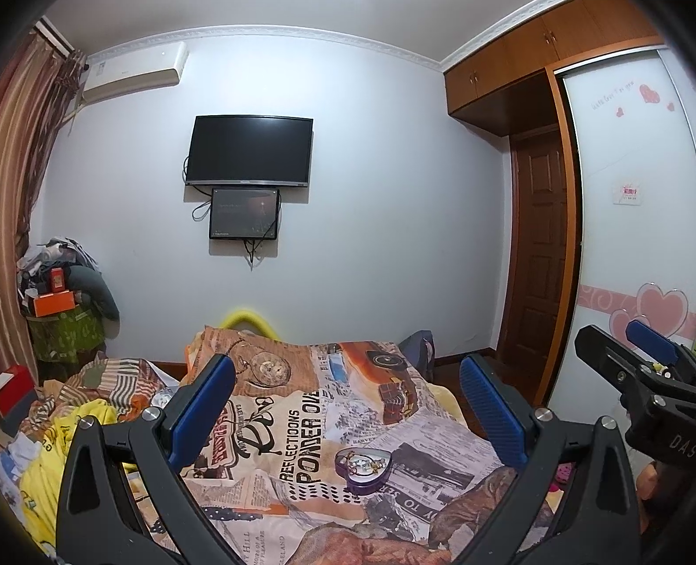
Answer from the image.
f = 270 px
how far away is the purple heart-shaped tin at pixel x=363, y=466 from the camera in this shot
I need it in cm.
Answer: roughly 39.0cm
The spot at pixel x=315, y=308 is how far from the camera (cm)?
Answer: roughly 167.4cm
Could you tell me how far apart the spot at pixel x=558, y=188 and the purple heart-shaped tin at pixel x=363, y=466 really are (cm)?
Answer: roughly 215.3cm
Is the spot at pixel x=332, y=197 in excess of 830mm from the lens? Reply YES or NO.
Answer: YES
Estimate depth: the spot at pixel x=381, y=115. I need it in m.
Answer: roughly 1.605m
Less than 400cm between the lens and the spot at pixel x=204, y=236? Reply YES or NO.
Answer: YES
